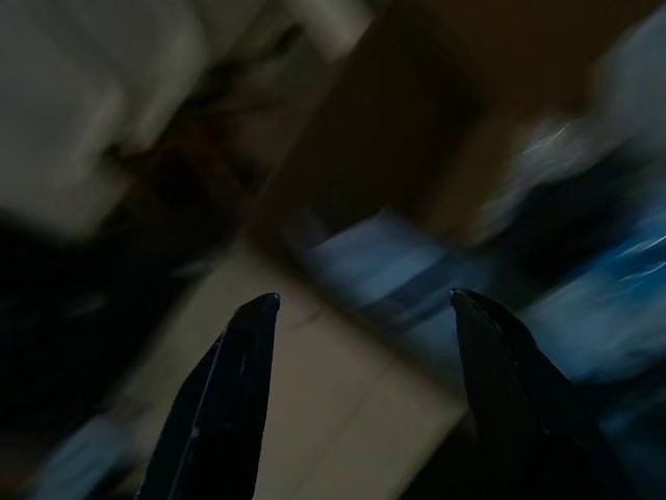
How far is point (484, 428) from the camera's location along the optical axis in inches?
3.39

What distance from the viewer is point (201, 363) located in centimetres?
7.8

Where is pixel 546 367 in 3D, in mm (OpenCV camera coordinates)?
(39, 22, 76)

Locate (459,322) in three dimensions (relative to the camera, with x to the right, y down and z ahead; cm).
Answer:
(3.1, 1.9, 10.3)

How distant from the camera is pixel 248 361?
0.257 feet

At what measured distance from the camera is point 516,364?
76mm

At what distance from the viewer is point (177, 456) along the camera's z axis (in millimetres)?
62

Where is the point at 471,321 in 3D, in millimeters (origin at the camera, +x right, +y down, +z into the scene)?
(32, 17, 96)

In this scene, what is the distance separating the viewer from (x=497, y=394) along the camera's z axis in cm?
7.9

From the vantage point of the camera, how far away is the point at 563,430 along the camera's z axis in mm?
64

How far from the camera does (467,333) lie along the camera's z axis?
3.83 inches

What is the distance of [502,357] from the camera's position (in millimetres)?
79
